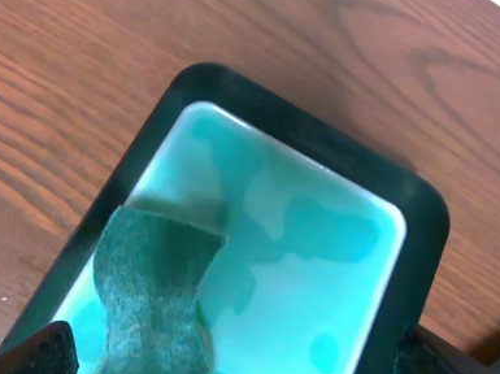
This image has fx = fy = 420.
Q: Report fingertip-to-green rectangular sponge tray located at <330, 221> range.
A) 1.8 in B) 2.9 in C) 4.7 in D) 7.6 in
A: D
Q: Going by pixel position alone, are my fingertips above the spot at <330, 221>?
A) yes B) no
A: B
